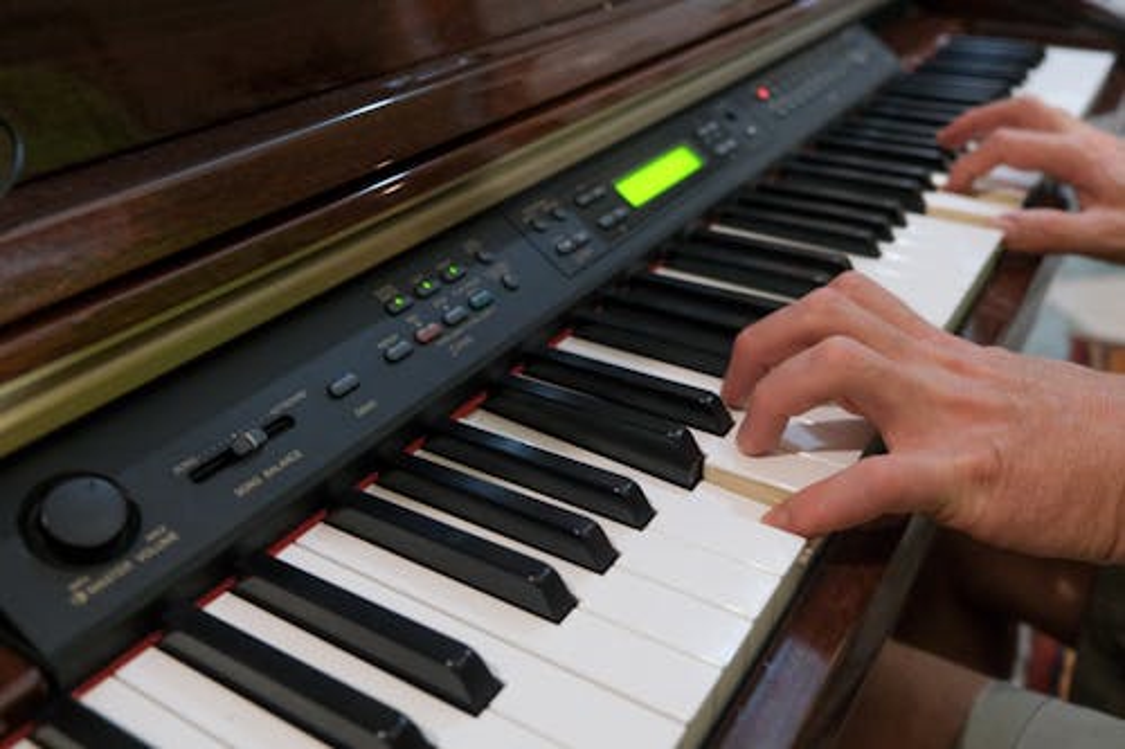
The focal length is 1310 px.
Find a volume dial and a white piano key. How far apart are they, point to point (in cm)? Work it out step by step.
Volume dial: at (84, 518), depth ≈ 38.2 cm
White piano key: at (545, 637), depth ≈ 39.8 cm
Gap in the image plane ≈ 14.0 cm
Depth gap = 39.8 − 38.2 = 1.6 cm
Total distance = √(gap in the image plane² + depth gap²) = √(14.0² + 1.6²) = 14.1 cm
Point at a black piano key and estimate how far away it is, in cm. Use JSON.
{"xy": [372, 633], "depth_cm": 39.5}
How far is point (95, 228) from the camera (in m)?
0.392
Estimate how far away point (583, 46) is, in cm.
57.7
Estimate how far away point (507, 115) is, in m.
0.528
